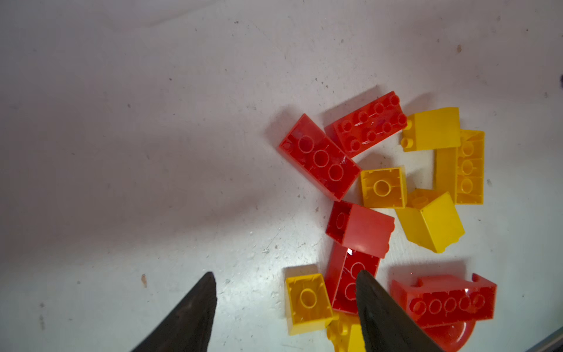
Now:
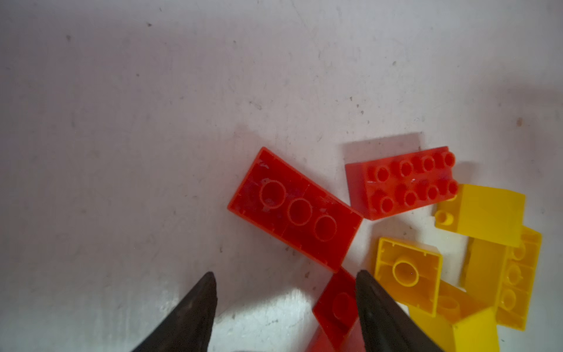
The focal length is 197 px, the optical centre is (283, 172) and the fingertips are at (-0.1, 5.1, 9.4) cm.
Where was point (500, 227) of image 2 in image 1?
[443, 136]
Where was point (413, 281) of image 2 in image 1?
[388, 191]
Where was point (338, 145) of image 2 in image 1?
[316, 115]
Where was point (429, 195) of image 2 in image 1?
[385, 130]
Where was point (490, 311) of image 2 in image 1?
[447, 194]
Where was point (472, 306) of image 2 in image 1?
[434, 196]
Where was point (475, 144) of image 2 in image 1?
[423, 79]
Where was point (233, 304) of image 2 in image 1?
[274, 238]
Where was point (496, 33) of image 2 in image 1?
out of view
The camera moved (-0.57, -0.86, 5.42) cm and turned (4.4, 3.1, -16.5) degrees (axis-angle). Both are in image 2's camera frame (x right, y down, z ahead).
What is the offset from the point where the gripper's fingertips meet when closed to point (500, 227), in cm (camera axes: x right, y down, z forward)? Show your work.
Match in image 1: (443, 136)
Lens distortion: small
Without the rotation = (443, 136) rotated by (-4.4, -3.1, 16.5) degrees = (427, 196)
Disparity in x = 427 − 500 = -73 px
Pixels from centre = 427 − 283 = 144 px
Depth = (focal length × move right − pixels from centre × move ahead) / disparity = (197 × (-0.57) − 144 × 5.42) / (-73) = (-112.29 − 780.48) / (-73) = -892.77 / (-73) = 12.2 cm
Right of the camera ≈ 13.5 cm
Down from the camera ≈ 3.2 cm
From the fingertips = (right, down, depth) − fingertips = (13.5, 3.2, 12.2) − (-0.1, 5.1, 9.4) = (13.6, -1.9, 2.8) cm
Is that point where the fingertips would close? no
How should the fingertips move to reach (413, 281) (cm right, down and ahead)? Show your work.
Match in image 1: (388, 191)
Lens distortion: small
Without the rotation = (388, 191) rotated by (-4.4, -3.1, 16.5) degrees = (365, 233)
Disparity in x = 365 − 413 = -48 px
Pixels from centre = 365 − 283 = 82 px
Depth = (focal length × move right − pixels from centre × move ahead) / disparity = (197 × (-0.57) − 82 × 5.42) / (-48) = (-112.29 − 444.44) / (-48) = -556.73 / (-48) = 11.6 cm
Right of the camera ≈ 7.7 cm
Down from the camera ≈ 6.0 cm
From the fingertips = (right, down, depth) − fingertips = (7.7, 6.0, 11.6) − (-0.1, 5.1, 9.4) = (7.8, 0.9, 2.2) cm
Is that point where the fingertips would close? no
